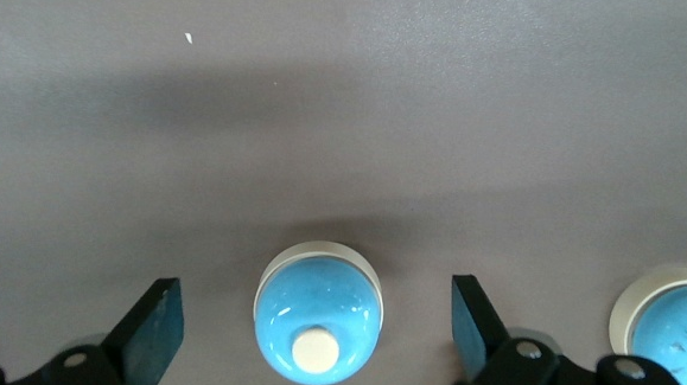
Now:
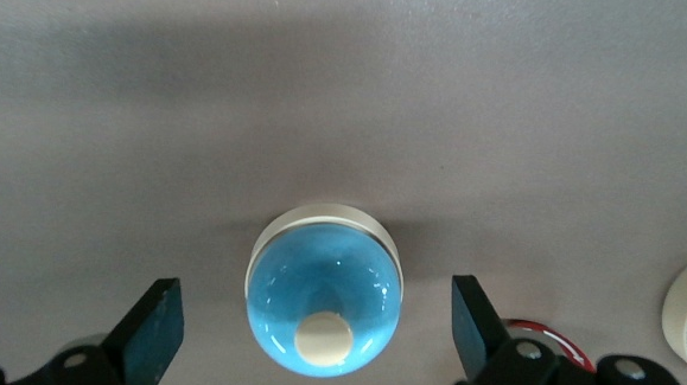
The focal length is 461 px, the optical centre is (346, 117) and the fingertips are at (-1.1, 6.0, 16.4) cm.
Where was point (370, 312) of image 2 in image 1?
[354, 330]
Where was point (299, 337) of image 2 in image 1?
[296, 349]
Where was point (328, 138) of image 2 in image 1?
[321, 172]
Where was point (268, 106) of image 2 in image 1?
[267, 142]
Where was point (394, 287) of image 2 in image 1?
[374, 310]
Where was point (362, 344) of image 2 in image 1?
[348, 356]
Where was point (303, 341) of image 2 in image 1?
[299, 353]
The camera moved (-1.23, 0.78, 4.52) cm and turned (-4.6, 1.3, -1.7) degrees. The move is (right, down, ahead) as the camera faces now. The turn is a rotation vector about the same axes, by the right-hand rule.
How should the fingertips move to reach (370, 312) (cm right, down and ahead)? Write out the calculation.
Match in image 1: (354, 330)
Lens distortion: small
Without the rotation = (354, 330) rotated by (4.6, -1.3, 1.7) degrees = (338, 287)
Shift in x = 338 - 370 = -32 px
Pixels from centre = 338 - 346 = -8 px
Depth = (focal length * move right - pixels from centre * move ahead) / shift = (461 * (-1.23) - (-8) * 4.52) / (-32) = (-567.03 - (-36.16)) / (-32) = -530.87 / (-32) = 16.6 cm
Right of the camera = (x - centre x) * depth / focal length = (370 - 346) * 16.6 / 461 = 0.9 cm
Down from the camera = (y - centre y) * depth / focal length = (312 - 117) * 16.6 / 461 = 7.0 cm
From the fingertips = (right, down, depth) - fingertips = (0.9, 7.0, 16.6) - (-1.1, 6.0, 16.4) = (2.0, 1.0, 0.2) cm
Is that point where the fingertips would close? maybe
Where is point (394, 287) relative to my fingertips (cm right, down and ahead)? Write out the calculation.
Match in image 1: (374, 310)
Lens distortion: small
Without the rotation = (374, 310) rotated by (4.6, -1.3, 1.7) degrees = (358, 268)
Shift in x = 358 - 394 = -36 px
Pixels from centre = 358 - 346 = 12 px
Depth = (focal length * move right - pixels from centre * move ahead) / shift = (461 * (-1.23) - 12 * 4.52) / (-36) = (-567.03 - 54.24) / (-36) = -621.27 / (-36) = 17.3 cm
Right of the camera = (x - centre x) * depth / focal length = (394 - 346) * 17.3 / 461 = 1.8 cm
Down from the camera = (y - centre y) * depth / focal length = (287 - 117) * 17.3 / 461 = 6.4 cm
From the fingertips = (right, down, depth) - fingertips = (1.8, 6.4, 17.3) - (-1.1, 6.0, 16.4) = (2.9, 0.4, 0.9) cm
Is that point where the fingertips would close? maybe
